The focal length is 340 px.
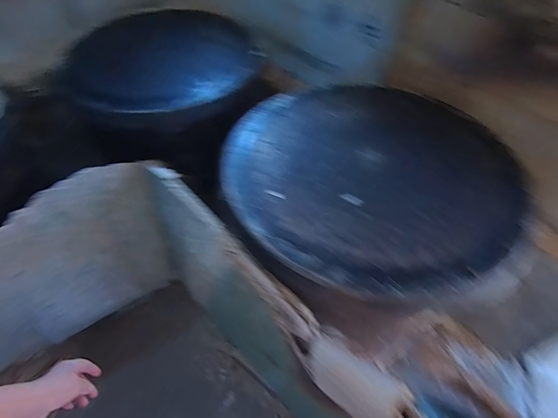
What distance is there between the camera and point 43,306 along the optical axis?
1.031m

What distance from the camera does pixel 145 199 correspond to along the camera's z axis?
1046mm

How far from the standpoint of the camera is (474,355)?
1408 millimetres

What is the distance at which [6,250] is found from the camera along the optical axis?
84.2cm

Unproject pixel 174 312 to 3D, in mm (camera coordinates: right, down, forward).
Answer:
(-436, 429, 1377)

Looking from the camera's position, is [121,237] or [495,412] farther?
[495,412]

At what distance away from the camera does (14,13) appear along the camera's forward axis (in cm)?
127.0

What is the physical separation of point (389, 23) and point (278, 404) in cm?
133.5

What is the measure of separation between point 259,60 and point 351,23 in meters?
0.340

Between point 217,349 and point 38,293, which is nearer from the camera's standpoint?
point 38,293

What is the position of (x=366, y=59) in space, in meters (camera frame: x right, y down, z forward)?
(0.294, -0.515, 1.230)

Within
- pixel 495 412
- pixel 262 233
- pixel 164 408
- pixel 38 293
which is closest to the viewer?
pixel 262 233

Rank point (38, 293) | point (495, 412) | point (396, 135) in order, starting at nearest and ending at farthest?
point (396, 135) < point (38, 293) < point (495, 412)

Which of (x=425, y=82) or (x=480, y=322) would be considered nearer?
(x=425, y=82)

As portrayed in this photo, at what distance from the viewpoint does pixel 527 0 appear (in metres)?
0.841

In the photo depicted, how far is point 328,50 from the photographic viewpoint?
1.285 m

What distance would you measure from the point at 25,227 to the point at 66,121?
0.355 metres

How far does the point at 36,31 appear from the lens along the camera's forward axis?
4.523ft

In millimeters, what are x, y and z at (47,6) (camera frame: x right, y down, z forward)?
(-973, -852, 1346)

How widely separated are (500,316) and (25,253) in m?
1.513

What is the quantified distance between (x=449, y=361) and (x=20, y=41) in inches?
84.97

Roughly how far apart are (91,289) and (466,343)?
1417mm

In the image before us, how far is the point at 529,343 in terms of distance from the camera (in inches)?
51.82
